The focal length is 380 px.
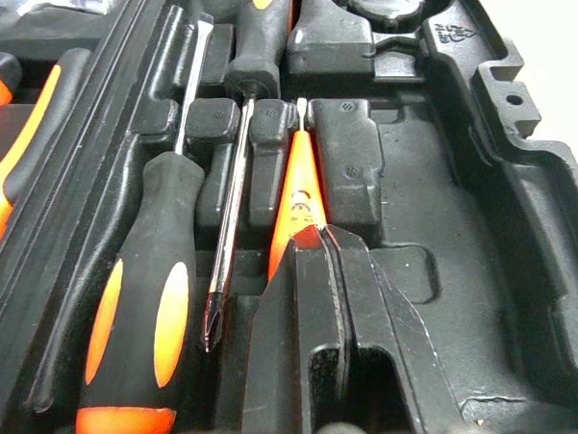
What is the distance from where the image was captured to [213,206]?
11.2 centimetres

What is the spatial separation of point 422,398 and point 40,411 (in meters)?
0.080

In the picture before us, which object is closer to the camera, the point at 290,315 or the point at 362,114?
the point at 290,315

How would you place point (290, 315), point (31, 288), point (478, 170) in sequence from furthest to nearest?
point (478, 170), point (31, 288), point (290, 315)

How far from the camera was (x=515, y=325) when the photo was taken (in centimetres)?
10.1

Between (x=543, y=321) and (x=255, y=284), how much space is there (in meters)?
0.077

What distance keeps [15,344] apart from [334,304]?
0.072 metres

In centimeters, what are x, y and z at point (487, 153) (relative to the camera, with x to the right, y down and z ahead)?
(6.2, -2.0, 11.7)

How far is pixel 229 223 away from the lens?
0.352 ft

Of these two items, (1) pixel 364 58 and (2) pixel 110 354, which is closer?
(2) pixel 110 354

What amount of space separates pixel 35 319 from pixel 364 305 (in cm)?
7.5

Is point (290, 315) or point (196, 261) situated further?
point (196, 261)

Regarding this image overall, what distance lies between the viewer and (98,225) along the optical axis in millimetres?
105

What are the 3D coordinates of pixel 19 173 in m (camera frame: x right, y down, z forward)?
(-0.078, -0.013, 0.109)

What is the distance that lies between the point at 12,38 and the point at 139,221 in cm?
10.6

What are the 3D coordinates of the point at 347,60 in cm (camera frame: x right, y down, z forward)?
(2.1, -5.7, 13.8)

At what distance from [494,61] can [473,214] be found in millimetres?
57

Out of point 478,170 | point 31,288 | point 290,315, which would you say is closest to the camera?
point 290,315

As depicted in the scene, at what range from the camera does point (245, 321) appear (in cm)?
8.9

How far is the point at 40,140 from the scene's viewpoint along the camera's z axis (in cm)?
11.6

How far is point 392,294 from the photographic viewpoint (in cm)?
6.7

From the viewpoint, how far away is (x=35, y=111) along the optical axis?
12.5 centimetres

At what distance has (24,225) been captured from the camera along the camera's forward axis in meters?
0.098
